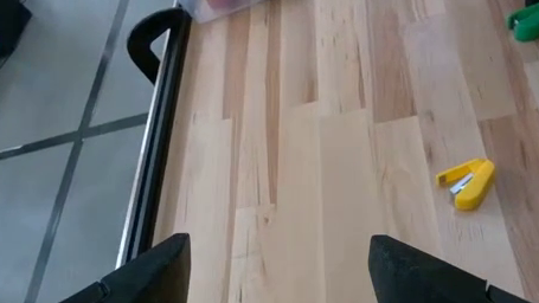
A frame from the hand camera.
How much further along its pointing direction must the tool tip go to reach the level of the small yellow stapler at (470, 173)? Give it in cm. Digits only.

18.3

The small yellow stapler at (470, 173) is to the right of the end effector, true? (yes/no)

Yes.

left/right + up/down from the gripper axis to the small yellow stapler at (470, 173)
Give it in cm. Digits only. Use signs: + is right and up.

15.7, -3.0

